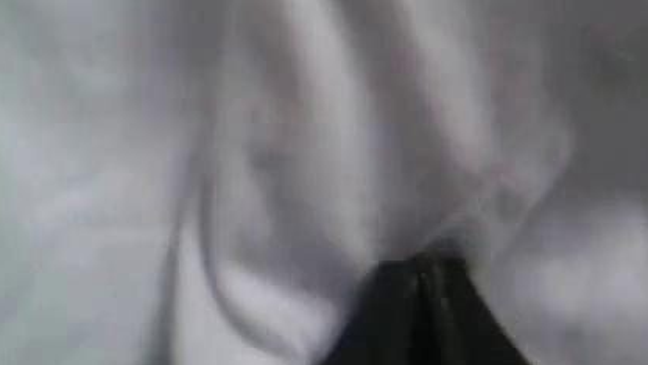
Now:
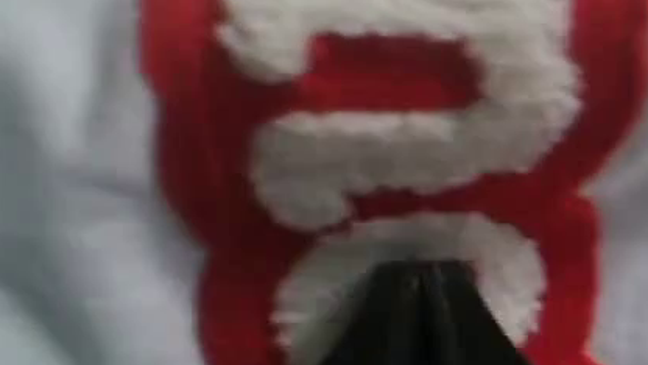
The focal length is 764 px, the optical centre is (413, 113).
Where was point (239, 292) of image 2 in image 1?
out of view
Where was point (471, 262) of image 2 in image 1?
moved
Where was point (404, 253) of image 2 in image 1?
moved
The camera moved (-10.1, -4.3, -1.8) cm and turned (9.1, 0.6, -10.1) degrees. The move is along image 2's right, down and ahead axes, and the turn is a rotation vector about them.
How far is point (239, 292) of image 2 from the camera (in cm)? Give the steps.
Same point in image 1: out of view, so can't triangulate
Depth ≈ 11.7 cm
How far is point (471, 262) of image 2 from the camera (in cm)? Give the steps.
Same point in image 1: it moved, so can't triangulate
Depth ≈ 11.5 cm
